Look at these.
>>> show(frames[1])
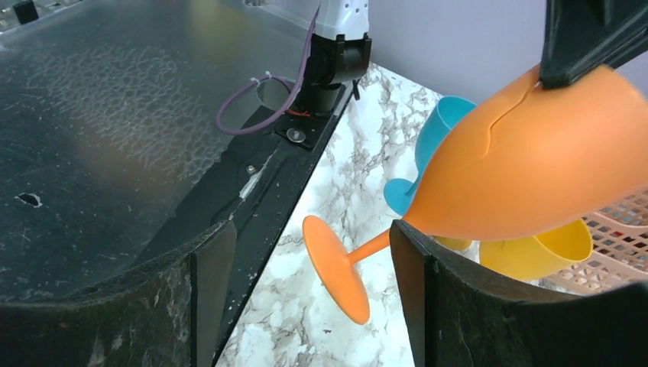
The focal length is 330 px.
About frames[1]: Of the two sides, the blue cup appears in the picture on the right.
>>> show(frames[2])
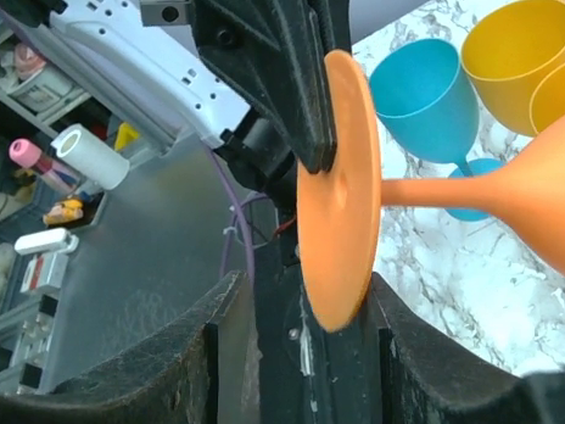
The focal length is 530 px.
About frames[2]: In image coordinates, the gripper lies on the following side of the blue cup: left.
